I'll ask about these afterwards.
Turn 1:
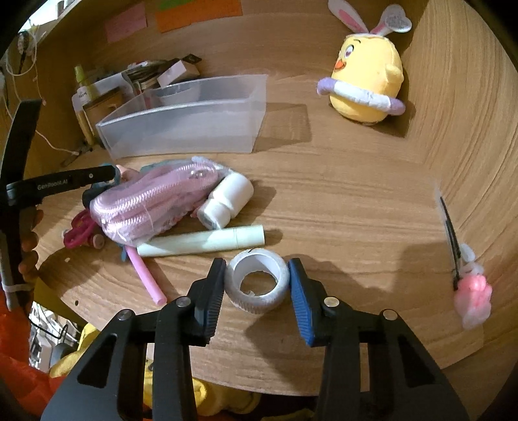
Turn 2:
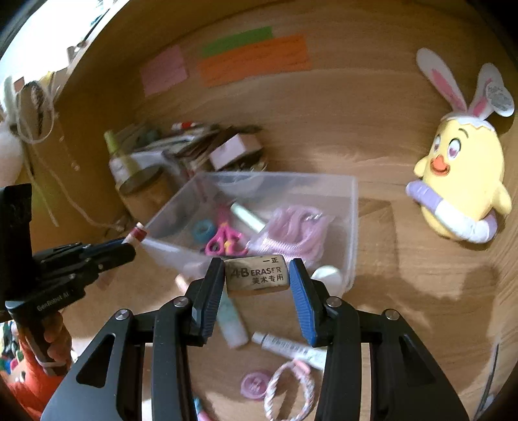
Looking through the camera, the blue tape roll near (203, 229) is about 314 mm away.
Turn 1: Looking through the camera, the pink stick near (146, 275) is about 132 mm away.
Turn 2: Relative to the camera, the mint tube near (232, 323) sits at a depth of 188 mm.
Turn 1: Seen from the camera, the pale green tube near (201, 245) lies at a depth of 148 mm.
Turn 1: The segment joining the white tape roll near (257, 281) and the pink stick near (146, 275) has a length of 85 mm.
